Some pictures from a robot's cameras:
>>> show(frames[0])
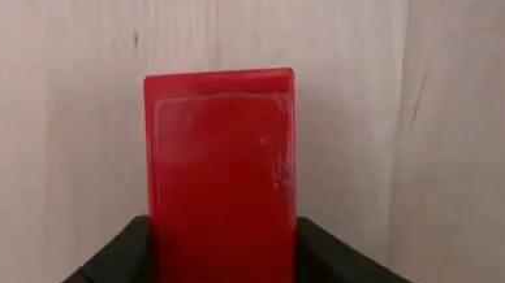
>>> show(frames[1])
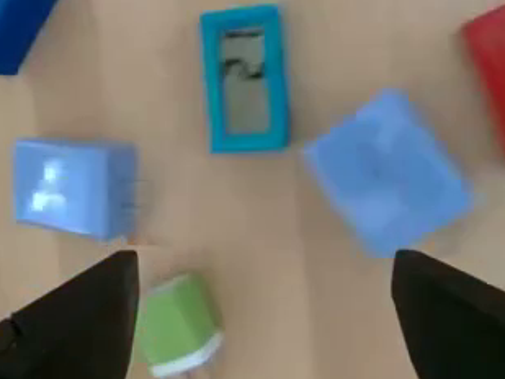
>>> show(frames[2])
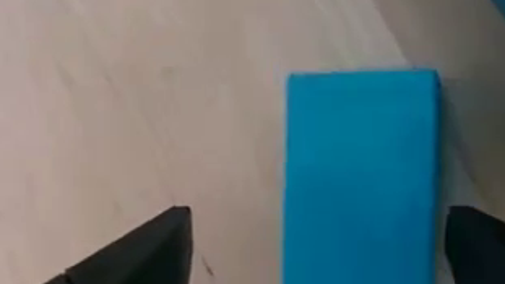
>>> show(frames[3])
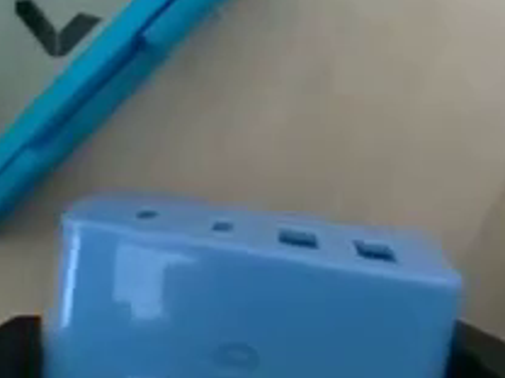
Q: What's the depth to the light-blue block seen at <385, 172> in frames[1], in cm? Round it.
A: Its depth is about 21 centimeters.
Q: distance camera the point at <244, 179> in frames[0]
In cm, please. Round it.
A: It's about 9 centimeters away.
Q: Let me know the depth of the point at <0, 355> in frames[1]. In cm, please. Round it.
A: I'd say 6 centimeters.
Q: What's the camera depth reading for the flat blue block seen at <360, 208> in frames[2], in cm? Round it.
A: About 11 centimeters.
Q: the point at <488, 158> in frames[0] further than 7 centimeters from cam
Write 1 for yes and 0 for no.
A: 1
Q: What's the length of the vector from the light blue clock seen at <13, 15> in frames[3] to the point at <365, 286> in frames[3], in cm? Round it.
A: Close to 5 centimeters.
